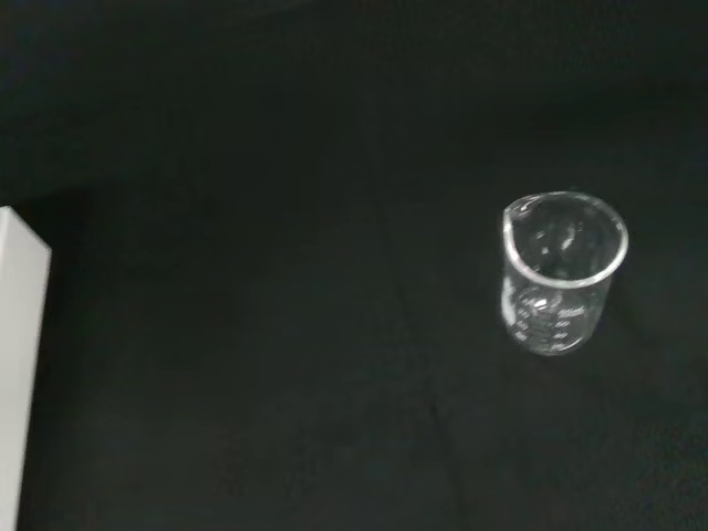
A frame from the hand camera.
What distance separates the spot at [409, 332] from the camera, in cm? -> 39
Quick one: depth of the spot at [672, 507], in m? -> 0.32
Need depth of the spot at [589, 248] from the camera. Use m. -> 0.34
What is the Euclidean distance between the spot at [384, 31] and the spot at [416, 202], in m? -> 0.17
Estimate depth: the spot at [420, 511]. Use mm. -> 333
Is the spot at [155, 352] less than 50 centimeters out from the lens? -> Yes.
